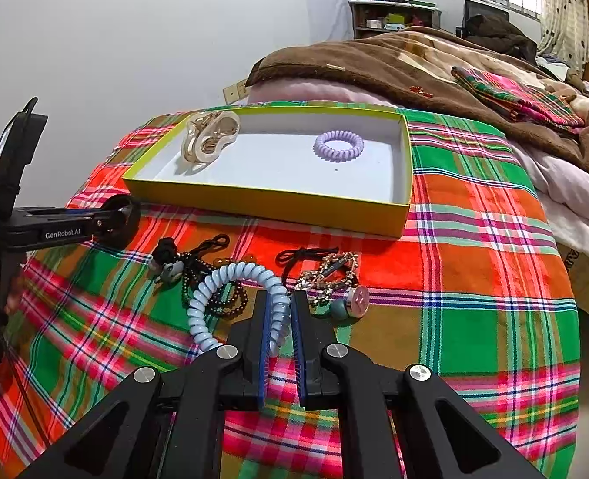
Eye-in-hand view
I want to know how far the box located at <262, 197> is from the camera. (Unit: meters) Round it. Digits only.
0.20
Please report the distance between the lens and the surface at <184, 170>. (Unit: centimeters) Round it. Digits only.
28
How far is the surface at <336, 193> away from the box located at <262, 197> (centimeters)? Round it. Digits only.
7
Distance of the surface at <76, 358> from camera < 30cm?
Yes.
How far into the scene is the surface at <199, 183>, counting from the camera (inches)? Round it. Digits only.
8
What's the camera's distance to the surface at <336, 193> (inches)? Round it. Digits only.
9
